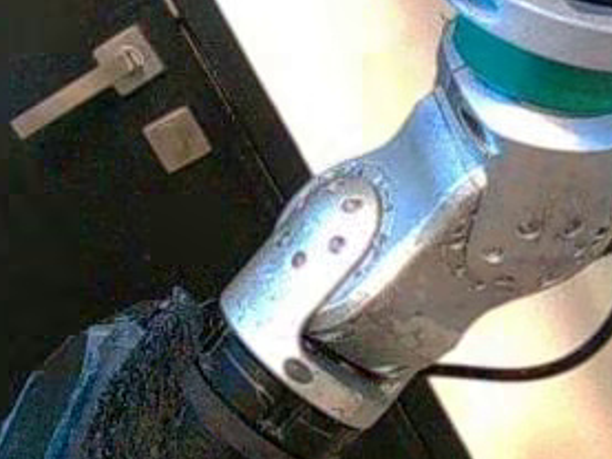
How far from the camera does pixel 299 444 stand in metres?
0.241

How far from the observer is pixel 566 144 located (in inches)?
7.28

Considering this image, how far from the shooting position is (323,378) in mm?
228

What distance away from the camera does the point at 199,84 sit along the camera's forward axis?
0.868 m

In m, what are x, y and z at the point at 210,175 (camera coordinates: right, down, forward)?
(-0.093, -0.055, 0.894)

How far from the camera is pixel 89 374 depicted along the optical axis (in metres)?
0.090

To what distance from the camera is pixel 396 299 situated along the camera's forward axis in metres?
0.216

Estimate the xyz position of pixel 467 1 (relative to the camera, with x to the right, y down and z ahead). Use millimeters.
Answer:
(33, -47, 180)

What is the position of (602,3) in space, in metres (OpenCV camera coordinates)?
(0.056, -0.043, 0.164)

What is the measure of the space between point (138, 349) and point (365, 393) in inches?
5.68

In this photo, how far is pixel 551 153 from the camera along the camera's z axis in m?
0.186

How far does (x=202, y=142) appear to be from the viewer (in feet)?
2.907

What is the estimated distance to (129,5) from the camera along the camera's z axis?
0.844 metres
